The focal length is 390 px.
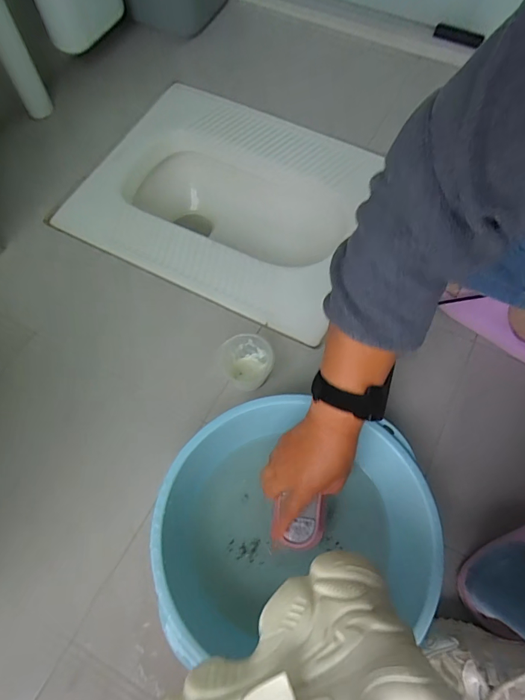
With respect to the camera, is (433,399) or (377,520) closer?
(377,520)

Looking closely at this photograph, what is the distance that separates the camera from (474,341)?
61.8 centimetres

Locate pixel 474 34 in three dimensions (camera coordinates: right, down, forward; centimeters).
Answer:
(46.2, -68.1, 94.6)

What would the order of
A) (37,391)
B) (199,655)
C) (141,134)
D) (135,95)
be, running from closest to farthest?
(199,655)
(37,391)
(141,134)
(135,95)

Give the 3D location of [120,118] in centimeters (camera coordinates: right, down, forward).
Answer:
(-34.7, -55.4, 101.8)

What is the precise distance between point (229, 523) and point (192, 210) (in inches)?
27.05

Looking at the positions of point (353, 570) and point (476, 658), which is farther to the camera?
point (476, 658)

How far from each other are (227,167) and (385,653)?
82.5 centimetres

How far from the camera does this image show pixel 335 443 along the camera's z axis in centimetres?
37.9

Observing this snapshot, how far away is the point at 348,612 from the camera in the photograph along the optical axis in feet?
0.836

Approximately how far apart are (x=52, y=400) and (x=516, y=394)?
69.7 centimetres

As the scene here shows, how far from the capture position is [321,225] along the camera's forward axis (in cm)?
84.3

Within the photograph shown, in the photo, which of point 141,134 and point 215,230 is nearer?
point 141,134

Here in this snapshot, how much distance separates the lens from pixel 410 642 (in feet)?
0.801

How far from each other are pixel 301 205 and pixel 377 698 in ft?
2.565

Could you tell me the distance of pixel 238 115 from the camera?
818 millimetres

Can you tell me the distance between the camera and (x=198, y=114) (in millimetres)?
821

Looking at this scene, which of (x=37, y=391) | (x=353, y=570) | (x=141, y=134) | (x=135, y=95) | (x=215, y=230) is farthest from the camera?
(x=135, y=95)

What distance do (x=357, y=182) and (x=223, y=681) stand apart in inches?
31.36

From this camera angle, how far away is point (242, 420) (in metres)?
0.464

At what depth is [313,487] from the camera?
15.59 inches

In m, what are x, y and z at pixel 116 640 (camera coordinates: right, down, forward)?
(-0.171, 0.340, 0.424)

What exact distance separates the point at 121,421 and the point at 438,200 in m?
0.489
